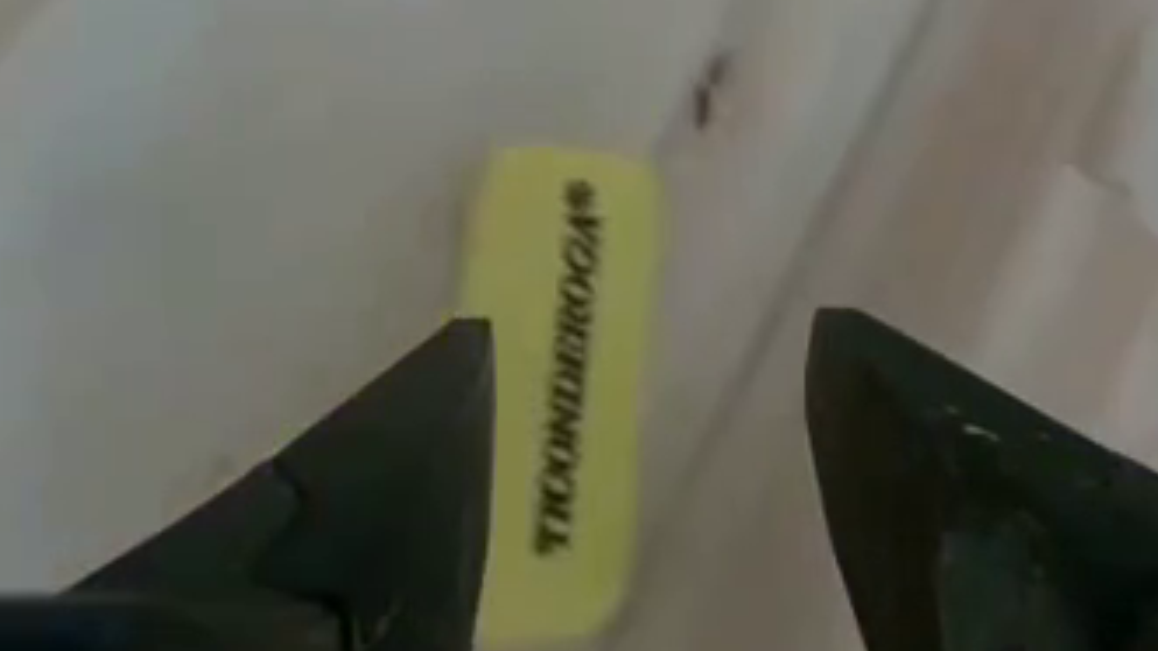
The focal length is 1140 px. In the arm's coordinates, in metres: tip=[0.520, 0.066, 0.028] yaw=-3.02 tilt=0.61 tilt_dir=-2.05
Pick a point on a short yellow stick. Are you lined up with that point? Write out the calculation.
Short yellow stick: pixel (554, 393)
Going straight down, the gripper lands at: (556, 356)
Offset right in the image ~ -0.001 m
Offset up in the image ~ -0.005 m
Image right, in the arm's axes = (cos(yaw), sin(yaw)) = (cos(-3.02), sin(-3.02)) = (-0.993, -0.121)
Image up, in the arm's axes = (-sin(yaw), cos(yaw)) = (0.121, -0.993)
Move = offset right * image right + offset up * image up = -0.001 * (-0.993, -0.121) + (-0.005) * (0.121, -0.993) = (0.000, 0.005) m
Target = tip + move = (0.520, 0.066) + (0.000, 0.005) = (0.520, 0.071) m
Length of the move = sqrt(0.000**2 + 0.005**2) = 0.005 m
Lined up (within 0.02 m)? 0.005 < 0.02, so yes
